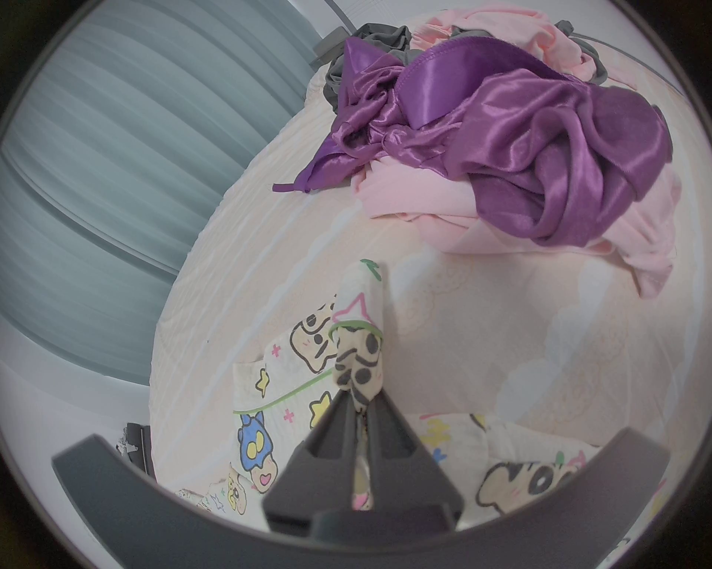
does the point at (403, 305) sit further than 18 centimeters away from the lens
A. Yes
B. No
B. No
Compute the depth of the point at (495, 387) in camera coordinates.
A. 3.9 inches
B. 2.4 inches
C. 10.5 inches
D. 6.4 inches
B. 2.4 inches
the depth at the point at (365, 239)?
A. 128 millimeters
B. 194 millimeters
A. 128 millimeters
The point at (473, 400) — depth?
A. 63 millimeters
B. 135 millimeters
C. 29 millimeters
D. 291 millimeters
A. 63 millimeters
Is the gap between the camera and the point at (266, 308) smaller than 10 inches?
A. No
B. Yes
B. Yes
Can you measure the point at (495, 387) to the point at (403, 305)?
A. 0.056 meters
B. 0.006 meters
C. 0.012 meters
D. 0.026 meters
A. 0.056 meters
